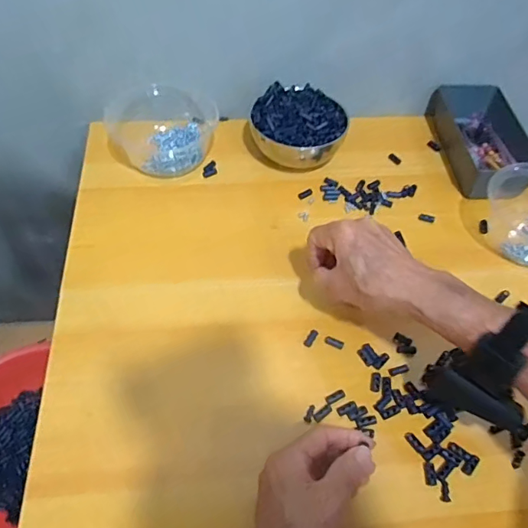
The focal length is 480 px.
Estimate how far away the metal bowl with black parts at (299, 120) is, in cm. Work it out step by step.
Edge pixels: (248, 126), (349, 126)
Actual size ≈ 13.3 cm
Apparent size = 349 − 248 = 101 px
Distance from the camera = focal length × actual size ÷ apparent size = 480 × 13.3 ÷ 101 = 63.2 cm
